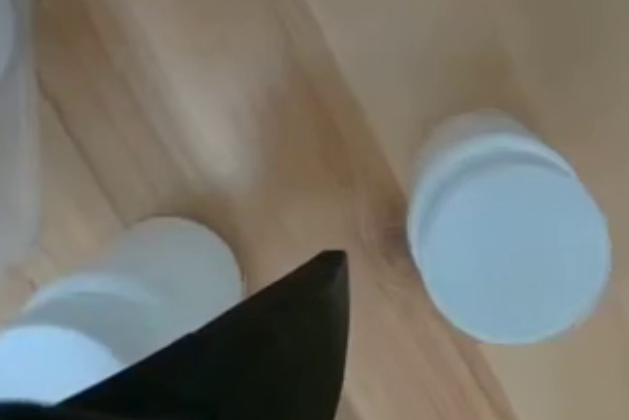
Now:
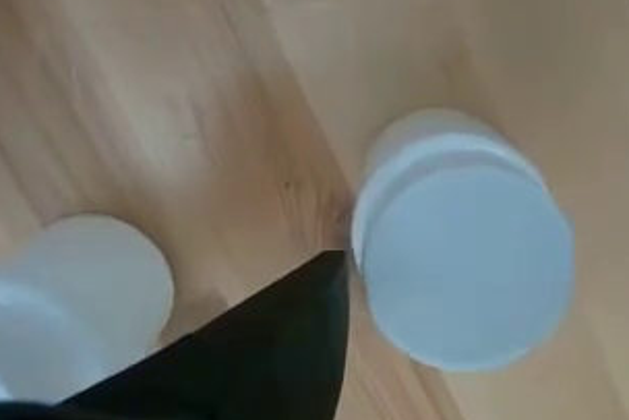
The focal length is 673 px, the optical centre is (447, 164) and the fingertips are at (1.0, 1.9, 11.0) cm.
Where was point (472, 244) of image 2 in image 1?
[518, 232]
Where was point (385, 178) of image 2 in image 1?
[435, 177]
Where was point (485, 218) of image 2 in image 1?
[530, 209]
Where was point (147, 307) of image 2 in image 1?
[217, 299]
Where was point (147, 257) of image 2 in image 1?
[218, 255]
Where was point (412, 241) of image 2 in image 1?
[462, 232]
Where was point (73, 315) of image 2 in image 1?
[163, 305]
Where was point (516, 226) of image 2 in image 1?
[558, 216]
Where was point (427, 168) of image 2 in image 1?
[472, 167]
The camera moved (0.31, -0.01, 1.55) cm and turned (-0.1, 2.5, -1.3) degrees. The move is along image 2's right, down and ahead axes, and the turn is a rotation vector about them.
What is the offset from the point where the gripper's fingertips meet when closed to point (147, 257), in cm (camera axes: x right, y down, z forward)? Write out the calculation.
Match in image 1: (218, 255)
Lens distortion: small
With the camera's turn undone = (218, 255) rotated by (0.1, -2.5, 1.3) degrees = (183, 250)
Disparity in x = 183 - 147 = 36 px
Pixels from centre = 183 - 447 = -264 px
Depth = (focal length · move right - pixels from centre · move ahead) / disparity = (673 · 0.31 - (-264) · 1.55) / 36 = (208.63 - (-409.2)) / 36 = 617.83 / 36 = 17.2 cm
Right of the camera = (x - centre x) · depth / focal length = (147 - 447) · 17.2 / 673 = -7.7 cm
Down from the camera = (y - centre y) · depth / focal length = (257 - 164) · 17.2 / 673 = 2.4 cm
Offset = (right, down, depth) - fingertips = (-7.7, 2.4, 17.2) - (1.0, 1.9, 11.0) = (-8.7, 0.5, 6.2) cm
If I closed now, would that point be between the fingertips? no
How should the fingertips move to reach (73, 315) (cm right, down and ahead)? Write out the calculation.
Match in image 1: (163, 305)
Lens distortion: small
With the camera's turn undone = (163, 305) rotated by (0.1, -2.5, 1.3) degrees = (125, 300)
Disparity in x = 125 - 73 = 52 px
Pixels from centre = 125 - 447 = -322 px
Depth = (focal length · move right - pixels from centre · move ahead) / disparity = (673 · 0.31 - (-322) · 1.55) / 52 = (208.63 - (-499.1)) / 52 = 707.73 / 52 = 13.6 cm
Right of the camera = (x - centre x) · depth / focal length = (73 - 447) · 13.6 / 673 = -7.6 cm
Down from the camera = (y - centre y) · depth / focal length = (315 - 164) · 13.6 / 673 = 3.1 cm
Offset = (right, down, depth) - fingertips = (-7.6, 3.1, 13.6) - (1.0, 1.9, 11.0) = (-8.6, 1.2, 2.6) cm
If I closed now, would that point be between the fingertips? no
